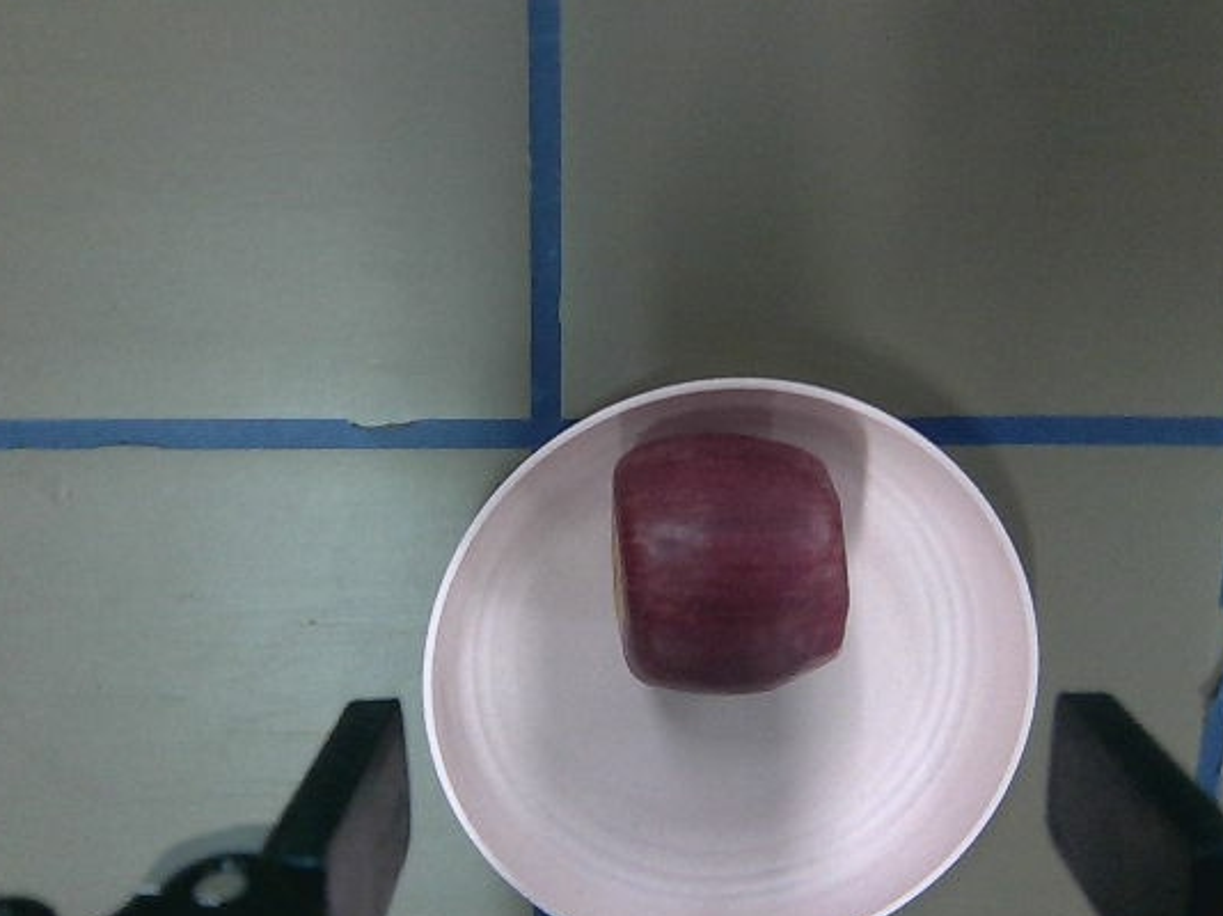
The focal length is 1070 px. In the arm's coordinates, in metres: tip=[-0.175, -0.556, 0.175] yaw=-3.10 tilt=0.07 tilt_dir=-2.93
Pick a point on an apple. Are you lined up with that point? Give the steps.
Apple: at (729, 520)
Where the gripper would land: (666, 513)
Offset right in the image ≈ 0.017 m
Offset up in the image ≈ -0.003 m
Image right, in the arm's axes = (cos(yaw), sin(yaw)) = (cos(-3.10), sin(-3.10)) = (-0.999, -0.042)
Image up, in the arm's axes = (-sin(yaw), cos(yaw)) = (0.042, -0.999)
Move = offset right × image right + offset up × image up = 0.017 × (-0.999, -0.042) + (-0.003) × (0.042, -0.999) = (-0.017, 0.002) m
New position = tip + move = (-0.175, -0.556) + (-0.017, 0.002) = (-0.192, -0.554) m
Length of the move = √((-0.017)² + 0.002²) = 0.017 m
Lined up (within 0.02 m)? 0.017 < 0.02, so yes
